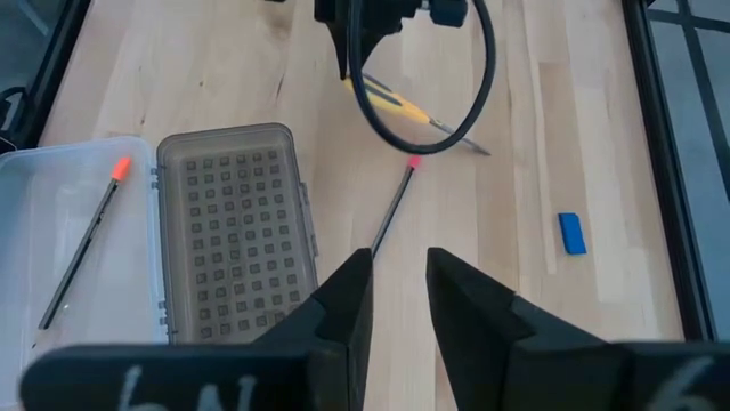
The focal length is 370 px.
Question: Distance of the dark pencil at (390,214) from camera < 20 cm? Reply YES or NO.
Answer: NO.

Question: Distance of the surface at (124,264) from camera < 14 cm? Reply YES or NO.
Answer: NO.

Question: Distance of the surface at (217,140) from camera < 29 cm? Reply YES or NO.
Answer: NO.

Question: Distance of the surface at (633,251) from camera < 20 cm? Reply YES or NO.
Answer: NO.

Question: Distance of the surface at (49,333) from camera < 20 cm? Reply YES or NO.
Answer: NO.

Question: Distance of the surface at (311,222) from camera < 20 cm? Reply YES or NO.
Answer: NO.

